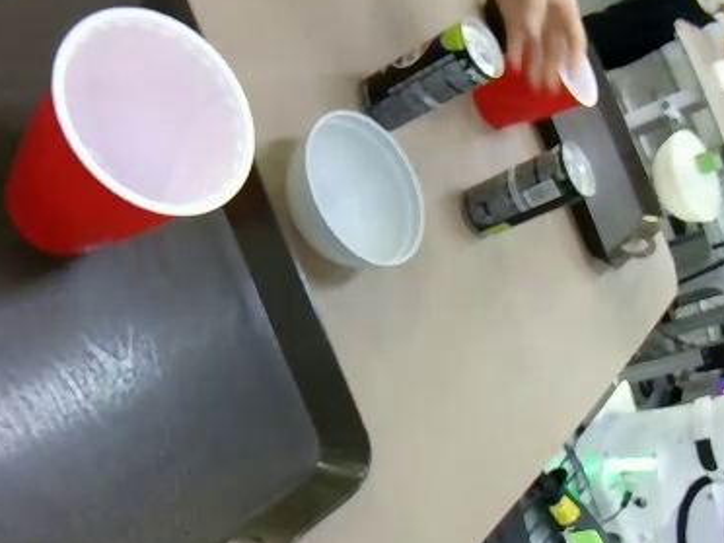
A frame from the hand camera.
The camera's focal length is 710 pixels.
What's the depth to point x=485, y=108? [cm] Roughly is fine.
It's roughly 74 cm from the lens.

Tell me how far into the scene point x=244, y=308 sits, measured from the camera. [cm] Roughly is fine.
The depth is 46 cm.

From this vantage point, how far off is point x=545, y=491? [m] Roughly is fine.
Its depth is about 0.87 m.

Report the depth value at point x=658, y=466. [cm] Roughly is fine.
Estimated at 97 cm.

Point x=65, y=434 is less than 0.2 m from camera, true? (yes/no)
No

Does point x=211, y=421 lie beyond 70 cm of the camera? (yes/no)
No

